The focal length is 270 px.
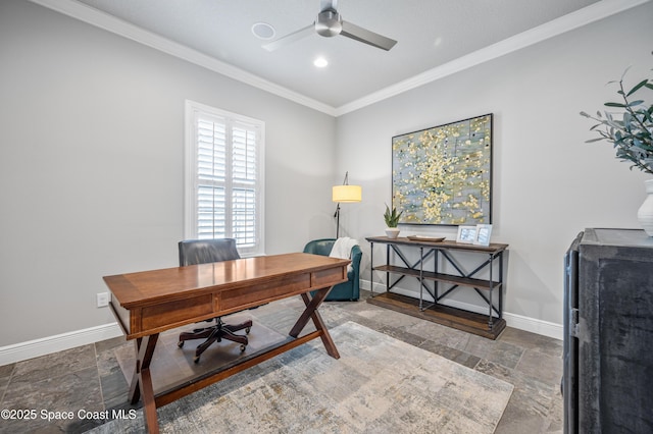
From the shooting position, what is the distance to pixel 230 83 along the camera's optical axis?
355cm

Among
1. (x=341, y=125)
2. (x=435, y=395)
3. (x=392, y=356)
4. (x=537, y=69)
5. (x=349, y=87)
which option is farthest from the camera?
(x=341, y=125)

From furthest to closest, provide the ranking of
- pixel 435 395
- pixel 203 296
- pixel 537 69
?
pixel 537 69
pixel 435 395
pixel 203 296

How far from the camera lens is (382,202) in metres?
4.20

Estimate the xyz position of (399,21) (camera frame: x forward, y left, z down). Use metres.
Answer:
(2.64, -0.70, -1.88)

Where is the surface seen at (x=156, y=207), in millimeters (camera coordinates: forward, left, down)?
(2969, 1836, -105)

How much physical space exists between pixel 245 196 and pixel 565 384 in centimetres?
350

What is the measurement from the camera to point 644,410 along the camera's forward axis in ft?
2.11

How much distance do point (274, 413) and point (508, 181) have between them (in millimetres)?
3080

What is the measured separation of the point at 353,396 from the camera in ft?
6.03

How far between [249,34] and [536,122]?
308 cm

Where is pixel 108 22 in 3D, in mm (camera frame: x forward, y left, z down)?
(2641, 2094, -1868)

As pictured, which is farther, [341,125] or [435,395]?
[341,125]

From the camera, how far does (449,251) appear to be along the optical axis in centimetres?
343

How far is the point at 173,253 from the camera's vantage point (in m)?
3.09

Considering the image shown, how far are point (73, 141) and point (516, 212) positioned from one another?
4413 mm

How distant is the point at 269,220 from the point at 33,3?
3.00 m

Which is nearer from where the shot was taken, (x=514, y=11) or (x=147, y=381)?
(x=147, y=381)

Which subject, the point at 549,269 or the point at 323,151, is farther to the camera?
the point at 323,151

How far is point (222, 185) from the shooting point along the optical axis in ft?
11.4

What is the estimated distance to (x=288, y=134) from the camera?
421 centimetres

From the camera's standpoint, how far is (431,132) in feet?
11.7

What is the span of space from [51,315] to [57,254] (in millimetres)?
540
